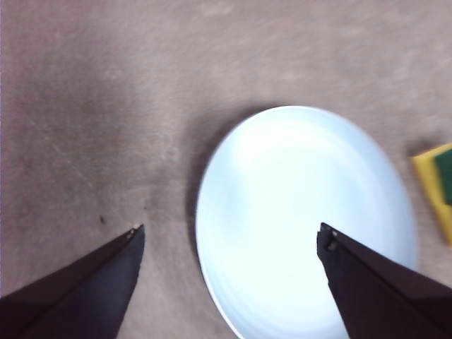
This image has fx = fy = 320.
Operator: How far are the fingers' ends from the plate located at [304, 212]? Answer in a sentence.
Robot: The plate located at [304, 212] is 15.1 centimeters away.
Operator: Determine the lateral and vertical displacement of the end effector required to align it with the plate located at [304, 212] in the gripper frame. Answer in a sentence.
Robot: The gripper should go 6.1 centimeters right and 5.7 centimeters down.
